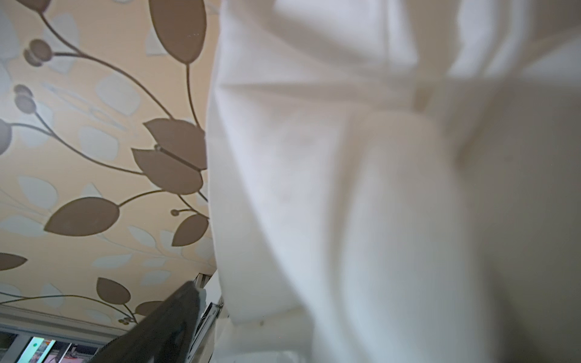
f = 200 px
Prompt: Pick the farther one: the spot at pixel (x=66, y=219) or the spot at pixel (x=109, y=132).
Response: the spot at pixel (x=66, y=219)

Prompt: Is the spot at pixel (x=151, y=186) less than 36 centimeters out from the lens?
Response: no

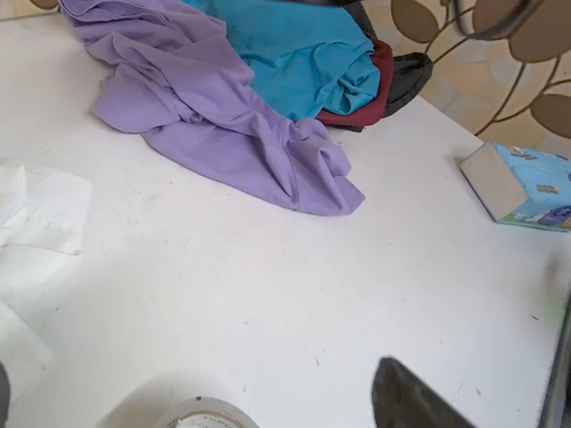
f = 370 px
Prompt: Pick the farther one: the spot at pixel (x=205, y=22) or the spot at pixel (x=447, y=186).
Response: the spot at pixel (x=447, y=186)

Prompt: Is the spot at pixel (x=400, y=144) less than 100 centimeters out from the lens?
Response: yes

